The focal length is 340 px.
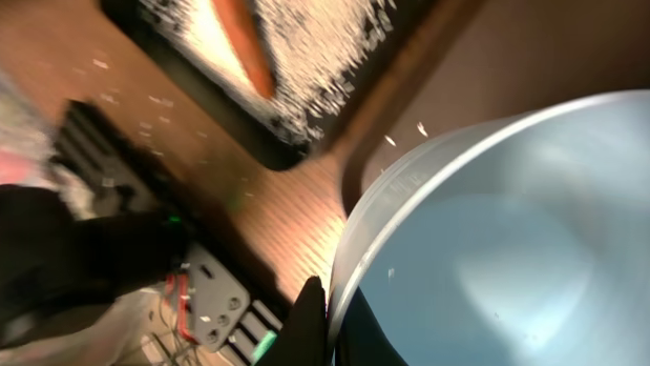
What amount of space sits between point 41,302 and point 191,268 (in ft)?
0.366

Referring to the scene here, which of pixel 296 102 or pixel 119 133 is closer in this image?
pixel 296 102

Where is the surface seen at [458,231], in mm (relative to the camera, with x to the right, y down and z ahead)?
(44, 16, 114)

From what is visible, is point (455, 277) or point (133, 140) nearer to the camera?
point (455, 277)

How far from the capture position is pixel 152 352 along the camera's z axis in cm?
29.9

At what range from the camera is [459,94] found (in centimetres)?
21.8

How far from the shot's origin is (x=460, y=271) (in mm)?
117

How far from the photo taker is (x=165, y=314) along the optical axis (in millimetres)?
289

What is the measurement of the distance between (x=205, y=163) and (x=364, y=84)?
0.161 metres

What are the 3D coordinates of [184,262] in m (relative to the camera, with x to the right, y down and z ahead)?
(-0.118, 0.066, 0.283)

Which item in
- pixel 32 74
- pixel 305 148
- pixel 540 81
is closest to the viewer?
pixel 540 81

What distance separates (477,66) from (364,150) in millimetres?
88

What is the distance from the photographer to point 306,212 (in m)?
0.269

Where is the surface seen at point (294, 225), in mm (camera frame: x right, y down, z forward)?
(-24, 34, 273)

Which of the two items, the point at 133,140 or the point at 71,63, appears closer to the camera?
the point at 133,140

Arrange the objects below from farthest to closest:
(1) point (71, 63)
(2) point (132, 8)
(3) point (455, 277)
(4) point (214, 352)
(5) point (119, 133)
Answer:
(1) point (71, 63)
(5) point (119, 133)
(2) point (132, 8)
(4) point (214, 352)
(3) point (455, 277)

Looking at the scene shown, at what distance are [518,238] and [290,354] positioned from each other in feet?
0.301

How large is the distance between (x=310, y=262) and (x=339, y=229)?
3.7 cm

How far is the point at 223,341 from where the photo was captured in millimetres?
271

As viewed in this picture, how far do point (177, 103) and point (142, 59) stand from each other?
6.7 cm

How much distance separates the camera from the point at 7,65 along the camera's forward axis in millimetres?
441

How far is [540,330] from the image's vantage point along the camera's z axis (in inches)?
4.65

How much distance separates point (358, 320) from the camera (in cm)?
6.7
